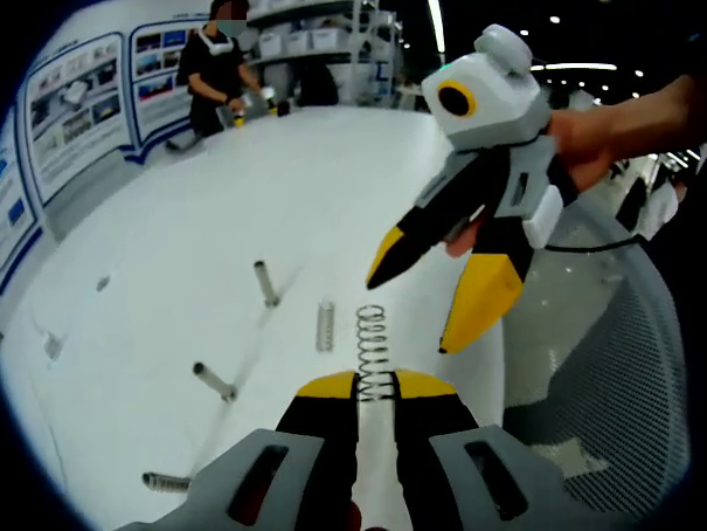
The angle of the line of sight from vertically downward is 46°.
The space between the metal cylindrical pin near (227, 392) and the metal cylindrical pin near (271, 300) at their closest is 9.6 cm.
